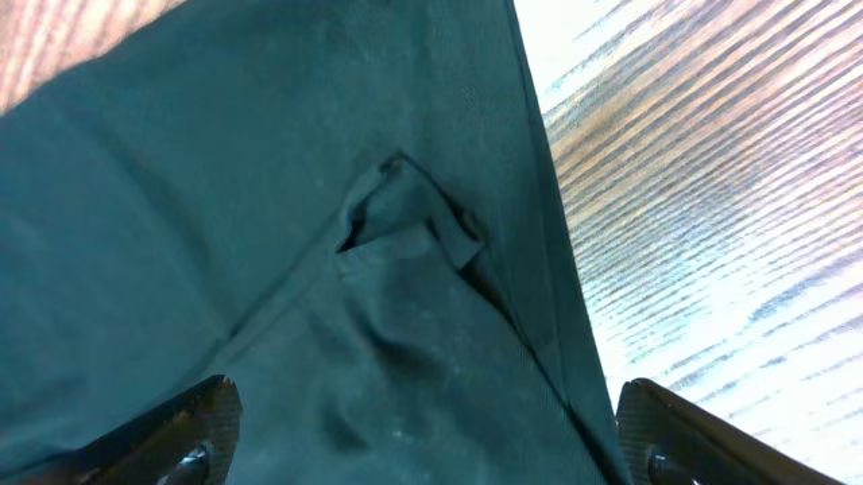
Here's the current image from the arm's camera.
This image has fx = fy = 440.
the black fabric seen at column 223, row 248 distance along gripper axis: 10.5cm.
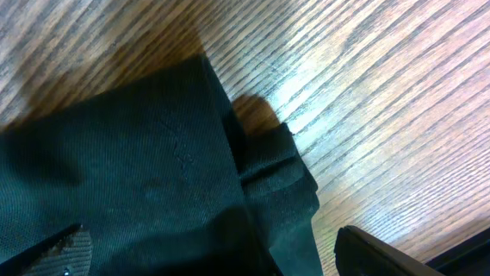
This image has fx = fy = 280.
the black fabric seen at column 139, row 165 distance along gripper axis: 2.4cm.
